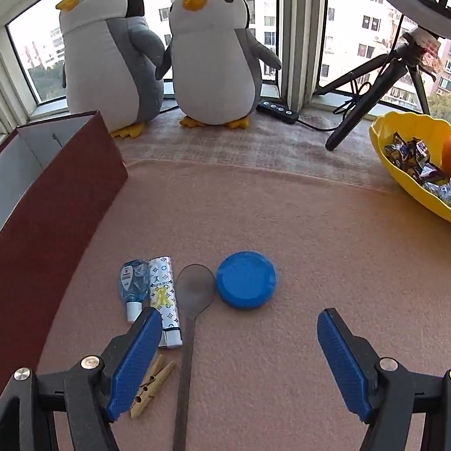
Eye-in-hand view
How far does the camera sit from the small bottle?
approx. 20.5 cm

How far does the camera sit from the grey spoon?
approx. 20.3 cm

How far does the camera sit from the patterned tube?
approx. 20.5 cm

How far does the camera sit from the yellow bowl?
approx. 21.6 cm

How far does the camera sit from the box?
approx. 18.3 cm

